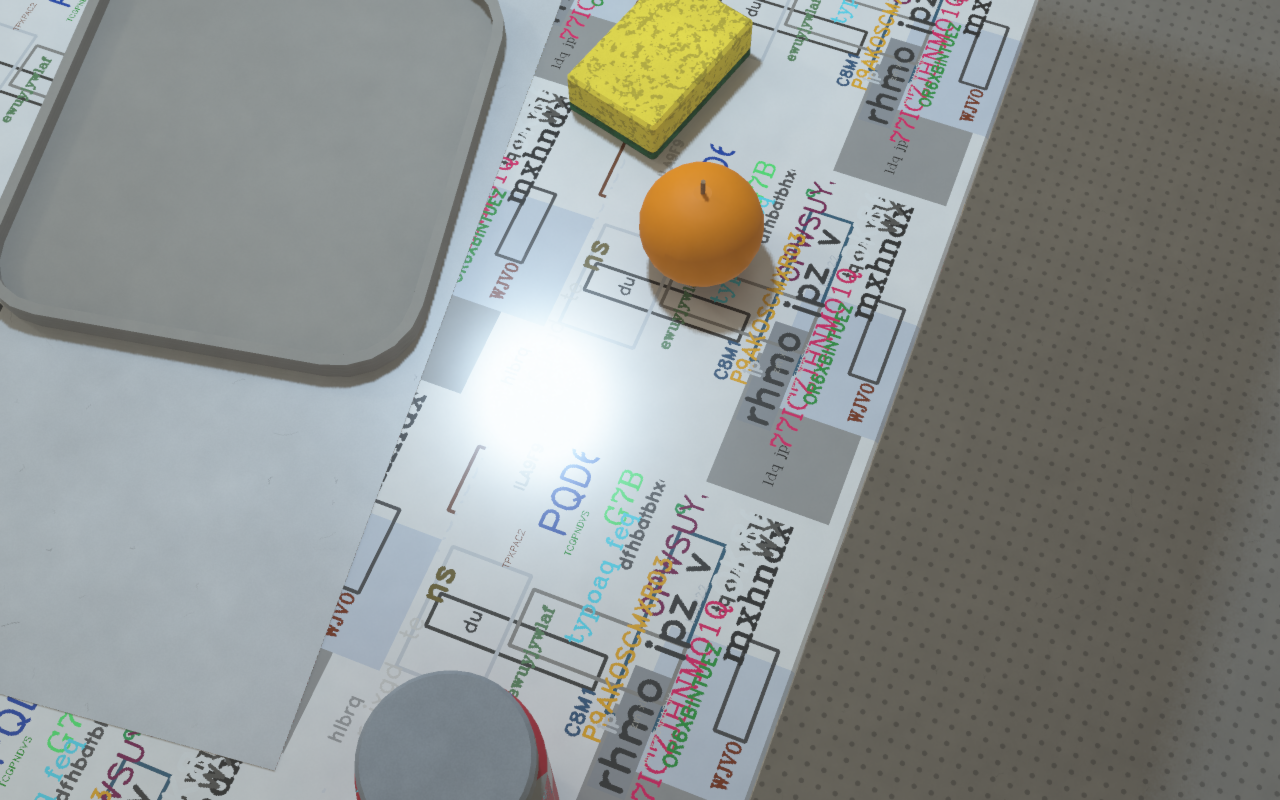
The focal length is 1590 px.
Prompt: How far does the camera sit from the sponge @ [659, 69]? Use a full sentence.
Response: The camera sees the sponge @ [659, 69] at a depth of 89.6 centimetres.

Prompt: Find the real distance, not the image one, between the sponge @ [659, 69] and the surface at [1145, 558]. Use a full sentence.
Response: A straight line from the sponge @ [659, 69] to the surface at [1145, 558] would be 92.0 centimetres long.

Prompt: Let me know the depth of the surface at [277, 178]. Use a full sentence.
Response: The image puts the surface at [277, 178] at a depth of 90.0 centimetres.

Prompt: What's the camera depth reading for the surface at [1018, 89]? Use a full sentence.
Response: Seen from the camera, the surface at [1018, 89] lies at a depth of 184.4 centimetres.

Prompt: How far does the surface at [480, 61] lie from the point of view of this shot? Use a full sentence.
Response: The image puts the surface at [480, 61] at a depth of 93.4 centimetres.

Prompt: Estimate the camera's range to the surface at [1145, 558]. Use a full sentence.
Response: Relative to the camera, the surface at [1145, 558] sits at a depth of 159.1 centimetres.

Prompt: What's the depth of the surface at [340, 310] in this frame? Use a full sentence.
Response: The depth of the surface at [340, 310] is 86.2 centimetres.

